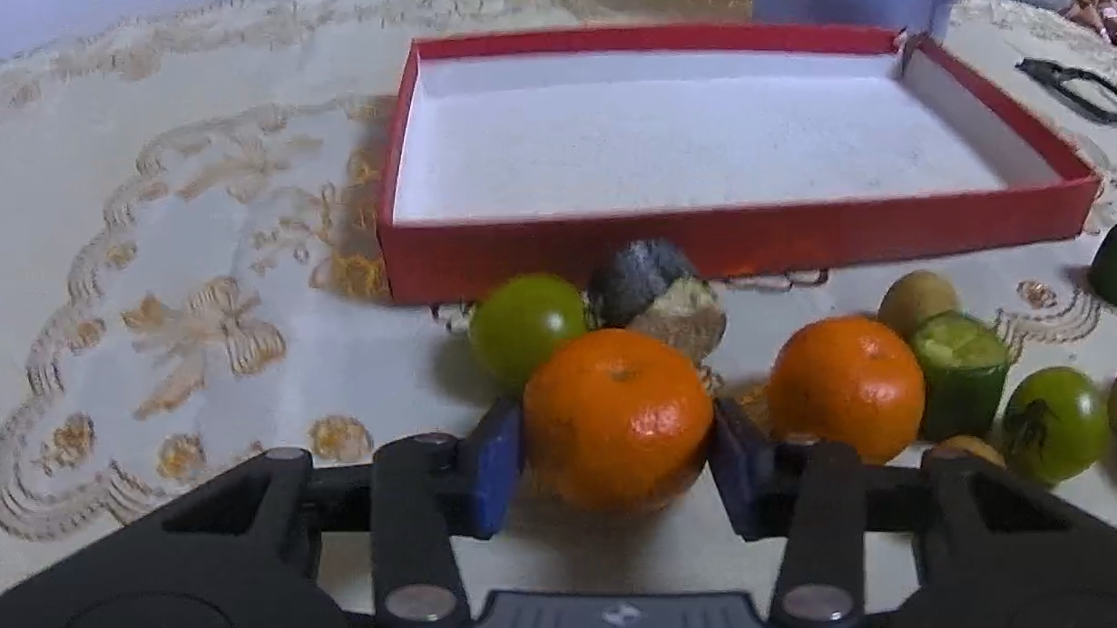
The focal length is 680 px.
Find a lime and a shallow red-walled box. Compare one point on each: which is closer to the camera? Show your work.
Lime: at (531, 315), depth ≈ 18.6 cm
Shallow red-walled box: at (526, 143), depth ≈ 32.5 cm
Compare the depths: 18.6 < 32.5
Closer: lime
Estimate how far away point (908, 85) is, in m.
0.42
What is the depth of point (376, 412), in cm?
18.7
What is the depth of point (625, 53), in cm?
38.4
